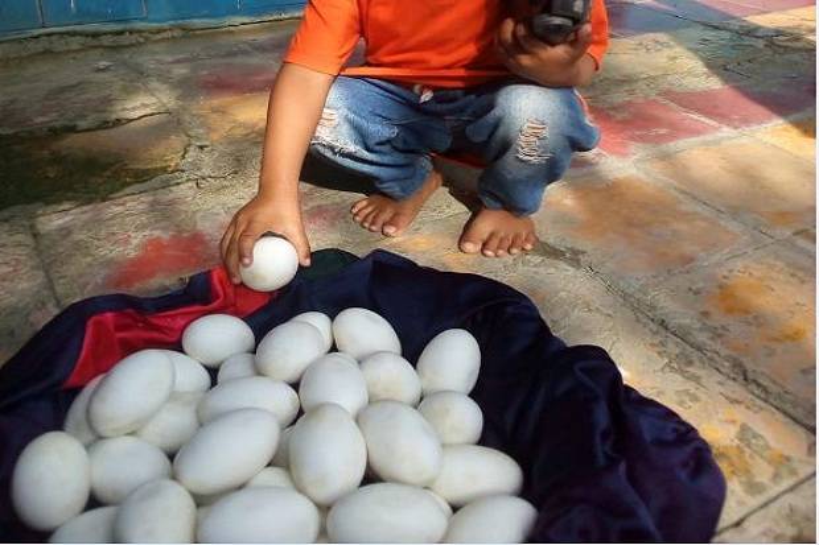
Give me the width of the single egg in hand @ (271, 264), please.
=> 5 centimeters
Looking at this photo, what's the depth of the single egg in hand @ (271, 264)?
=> 99 centimeters
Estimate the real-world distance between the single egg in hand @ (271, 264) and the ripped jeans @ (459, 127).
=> 31 centimeters
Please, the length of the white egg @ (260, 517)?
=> 8 centimeters
